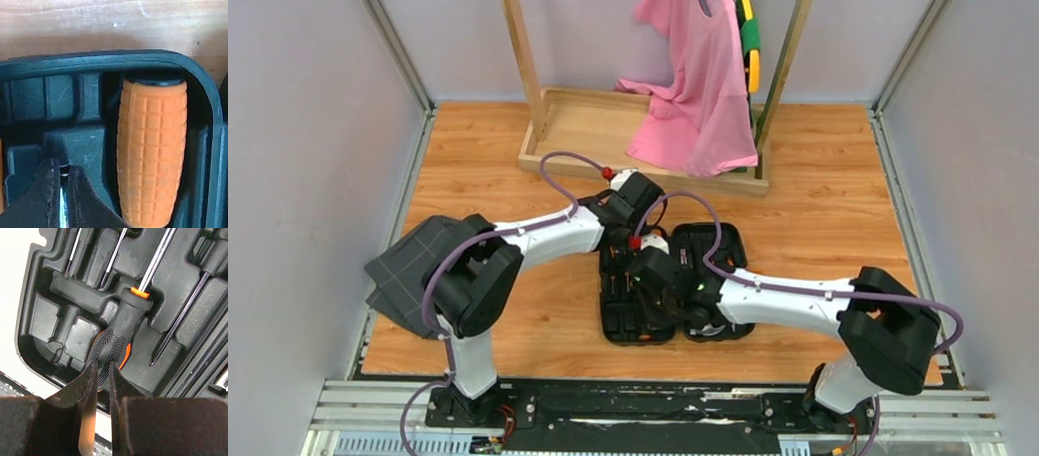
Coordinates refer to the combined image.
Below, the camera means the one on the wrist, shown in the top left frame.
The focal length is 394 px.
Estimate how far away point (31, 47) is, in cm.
15.5
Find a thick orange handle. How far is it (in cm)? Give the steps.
Pixel: (152, 151)
Opposite edges: (116, 151), (183, 155)
Apparent size = sqrt((183 - 116)^2 + (155 - 151)^2) = 67 px
Real size: about 2.5 cm
Depth = focal length * real size / apparent size = 394 * 2.5 / 67 = 14.7 cm
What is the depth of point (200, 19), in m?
0.164
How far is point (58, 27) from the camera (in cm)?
15.4
